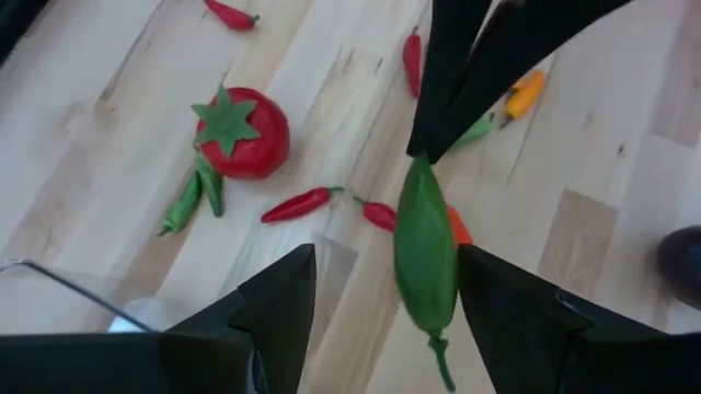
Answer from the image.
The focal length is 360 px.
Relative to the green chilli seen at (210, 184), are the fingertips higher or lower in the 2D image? lower
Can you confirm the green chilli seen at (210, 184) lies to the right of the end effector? no
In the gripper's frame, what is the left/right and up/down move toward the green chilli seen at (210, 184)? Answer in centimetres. left 12.3 cm / down 2.7 cm
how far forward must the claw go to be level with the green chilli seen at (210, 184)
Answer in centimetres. 16.8 cm
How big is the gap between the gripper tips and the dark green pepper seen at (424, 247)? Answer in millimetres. 16 mm
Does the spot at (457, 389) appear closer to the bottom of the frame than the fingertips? yes
